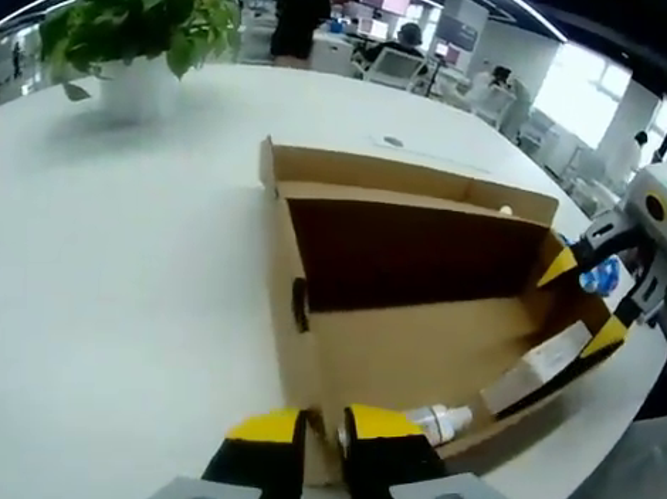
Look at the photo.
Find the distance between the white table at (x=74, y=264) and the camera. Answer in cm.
~19.9 cm

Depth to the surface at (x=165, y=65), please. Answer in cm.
~35.7 cm

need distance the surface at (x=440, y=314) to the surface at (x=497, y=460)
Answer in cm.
~14.2 cm

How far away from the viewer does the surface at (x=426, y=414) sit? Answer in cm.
~15.8 cm

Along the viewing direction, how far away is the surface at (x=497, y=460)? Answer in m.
~0.165 m

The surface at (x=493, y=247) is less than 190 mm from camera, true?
No

